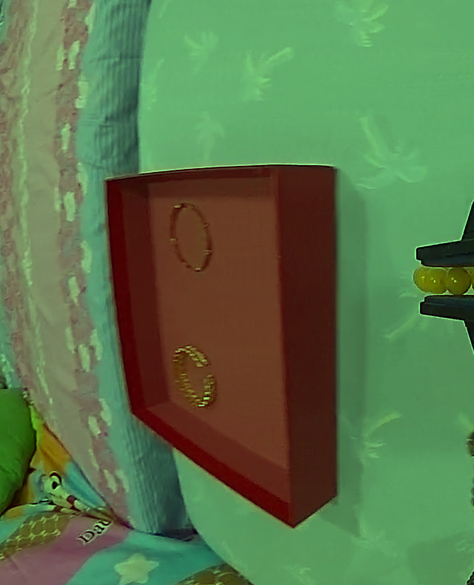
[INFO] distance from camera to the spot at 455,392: 23.2 cm.
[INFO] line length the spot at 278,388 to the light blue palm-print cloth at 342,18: 26.4 cm.
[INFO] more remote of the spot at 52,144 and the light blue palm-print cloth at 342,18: The spot at 52,144.
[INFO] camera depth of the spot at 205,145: 36.5 cm.
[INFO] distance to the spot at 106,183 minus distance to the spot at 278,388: 6.9 cm.
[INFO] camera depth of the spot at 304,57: 26.9 cm.
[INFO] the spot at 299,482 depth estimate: 29.1 cm.
